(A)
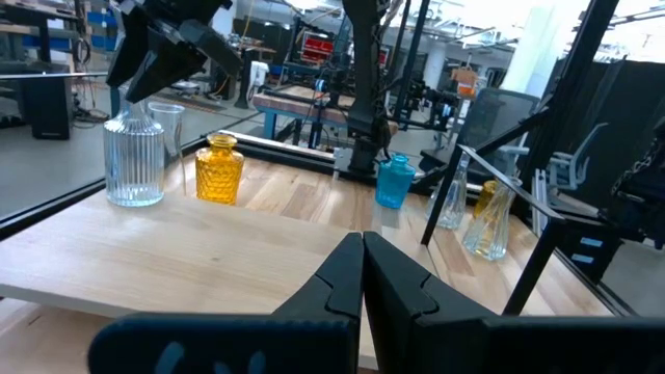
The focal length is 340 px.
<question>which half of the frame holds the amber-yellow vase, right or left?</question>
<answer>left</answer>
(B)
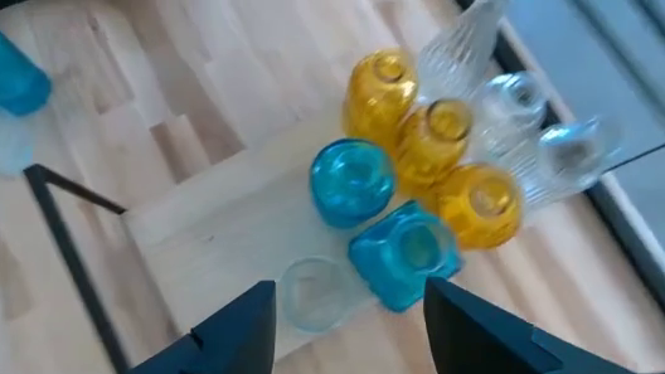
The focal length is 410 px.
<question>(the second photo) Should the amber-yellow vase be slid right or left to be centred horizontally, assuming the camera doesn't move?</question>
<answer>left</answer>
